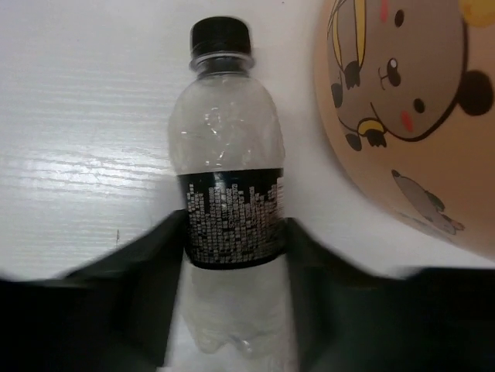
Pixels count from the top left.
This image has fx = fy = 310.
**Question:** How far is the fingertip position from the black-labelled bottle near (x=232, y=225)?
**Answer:** 0.024 m

